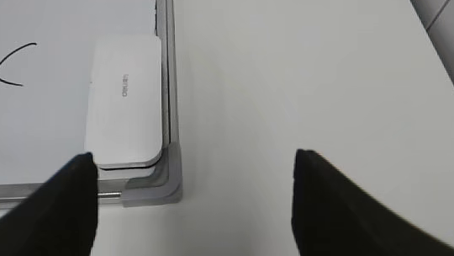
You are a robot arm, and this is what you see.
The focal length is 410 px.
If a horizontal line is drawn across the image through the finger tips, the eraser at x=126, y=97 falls above it.
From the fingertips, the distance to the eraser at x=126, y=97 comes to 23 centimeters.
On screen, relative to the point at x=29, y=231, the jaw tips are higher.
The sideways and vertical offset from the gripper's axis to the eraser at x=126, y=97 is 5 centimeters to the left and 7 centimeters down.
